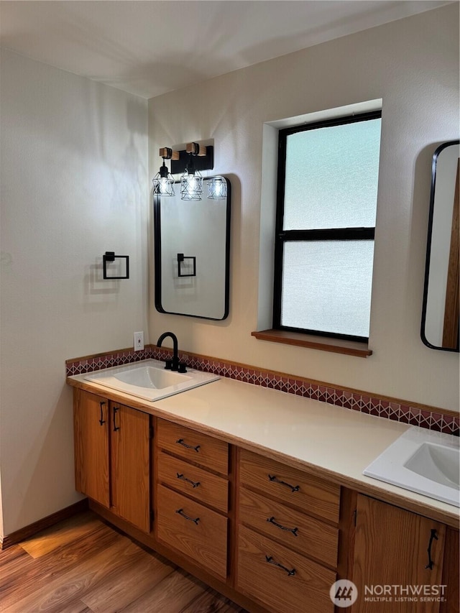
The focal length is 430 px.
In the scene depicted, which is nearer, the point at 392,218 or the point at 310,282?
the point at 392,218

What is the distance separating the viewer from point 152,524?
2166 mm

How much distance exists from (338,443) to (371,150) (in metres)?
1.35

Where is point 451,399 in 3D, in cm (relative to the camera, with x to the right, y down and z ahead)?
(90, 38, 175)

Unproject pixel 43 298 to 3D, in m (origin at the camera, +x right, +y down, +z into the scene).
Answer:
(-1.01, -0.04, 2.35)

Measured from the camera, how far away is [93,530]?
2.44m

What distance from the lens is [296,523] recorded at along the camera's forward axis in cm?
160

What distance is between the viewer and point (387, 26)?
182 cm

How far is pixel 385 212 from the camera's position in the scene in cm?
188

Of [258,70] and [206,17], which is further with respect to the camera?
[258,70]

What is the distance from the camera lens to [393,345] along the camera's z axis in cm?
190

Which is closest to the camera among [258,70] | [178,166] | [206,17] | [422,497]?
[422,497]

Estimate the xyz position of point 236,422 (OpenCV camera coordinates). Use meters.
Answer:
(0.03, 0.50, 1.86)

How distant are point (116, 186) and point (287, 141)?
3.50 ft

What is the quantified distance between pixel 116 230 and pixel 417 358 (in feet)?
6.08

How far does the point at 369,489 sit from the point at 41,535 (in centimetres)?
193

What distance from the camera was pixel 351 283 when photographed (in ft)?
7.07

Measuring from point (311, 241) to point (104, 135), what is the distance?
1378 mm

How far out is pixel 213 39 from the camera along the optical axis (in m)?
1.99

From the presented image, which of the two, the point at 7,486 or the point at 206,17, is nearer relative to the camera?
the point at 206,17

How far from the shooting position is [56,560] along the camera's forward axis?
221cm

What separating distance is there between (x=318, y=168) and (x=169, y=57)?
93cm

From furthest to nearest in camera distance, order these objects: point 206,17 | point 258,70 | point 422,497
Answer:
1. point 258,70
2. point 206,17
3. point 422,497
